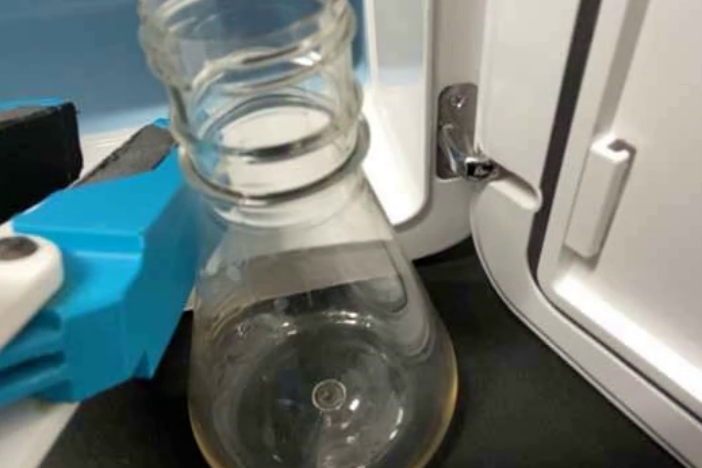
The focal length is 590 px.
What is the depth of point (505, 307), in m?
0.213
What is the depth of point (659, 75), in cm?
12.9
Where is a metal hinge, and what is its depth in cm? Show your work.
Position in the image: (460, 161)
Endpoints: (468, 84), (468, 179)
Apparent size = 179 − 84 = 95 px
True size ≈ 2.8 cm
Distance from the camera = focal length × true size ÷ apparent size = 590 × 2.8 ÷ 95 = 17.4 cm
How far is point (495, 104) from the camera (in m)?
0.166
